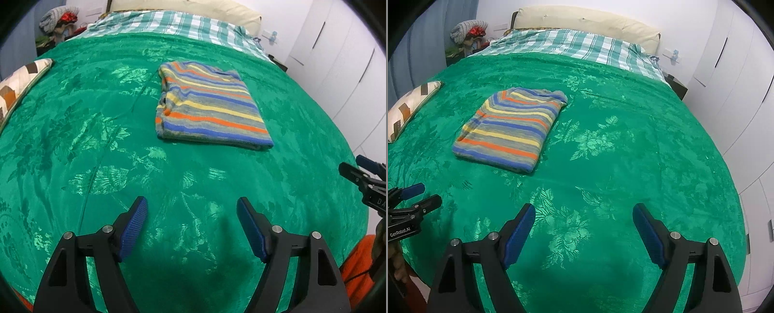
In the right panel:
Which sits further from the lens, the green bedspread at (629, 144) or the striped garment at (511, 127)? The green bedspread
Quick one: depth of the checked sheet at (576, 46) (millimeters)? ~996 millimeters
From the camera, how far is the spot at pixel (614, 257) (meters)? ~0.18 meters
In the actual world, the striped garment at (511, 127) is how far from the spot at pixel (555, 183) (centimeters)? ~15 centimeters
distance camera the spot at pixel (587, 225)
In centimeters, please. ~21 centimeters
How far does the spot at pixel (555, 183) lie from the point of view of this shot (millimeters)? ~236 millimeters
